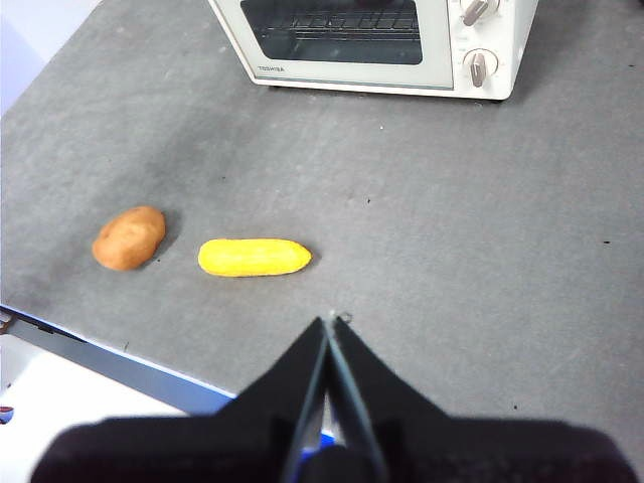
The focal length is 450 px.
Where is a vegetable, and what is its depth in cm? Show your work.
Position in the image: (129, 237)
Opposite edges: (116, 216), (146, 261)
Size in the image = sqrt((146 - 116)**2 + (261 - 216)**2) = 54 px
Physical size ~ 6.7 cm
Distance = focal length * physical size / size in the image = 450 * 6.7 / 54 = 55.8 cm
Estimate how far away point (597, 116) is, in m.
0.514
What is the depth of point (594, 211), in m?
0.460
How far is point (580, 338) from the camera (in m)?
0.406
